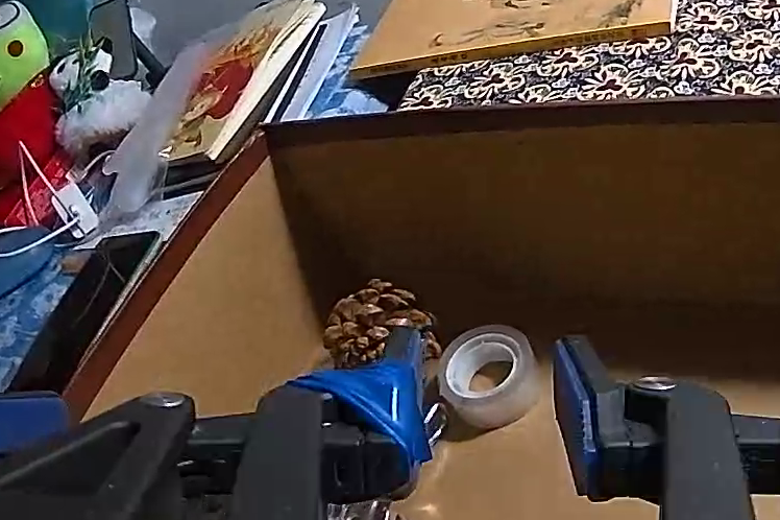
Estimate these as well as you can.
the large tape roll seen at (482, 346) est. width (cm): 4
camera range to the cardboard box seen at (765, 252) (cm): 29
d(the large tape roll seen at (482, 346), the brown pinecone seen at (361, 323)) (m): 0.05
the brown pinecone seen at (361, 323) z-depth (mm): 314
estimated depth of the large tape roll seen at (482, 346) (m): 0.32
